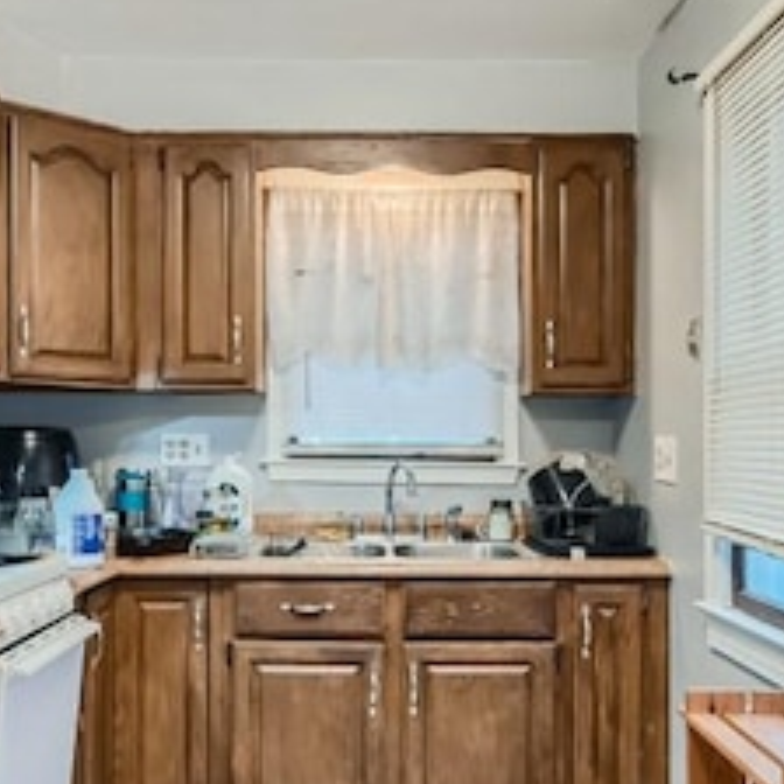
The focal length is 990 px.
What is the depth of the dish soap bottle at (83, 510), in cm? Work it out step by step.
Edge pixels: (77, 467), (82, 566)
Actual size ≈ 29.2 cm
Size in the image = √((82 - 77)² + (566 - 467)²) = 99 px
Distance = focal length · actual size / size in the image = 990 · 29.2 / 99 = 292.0 cm
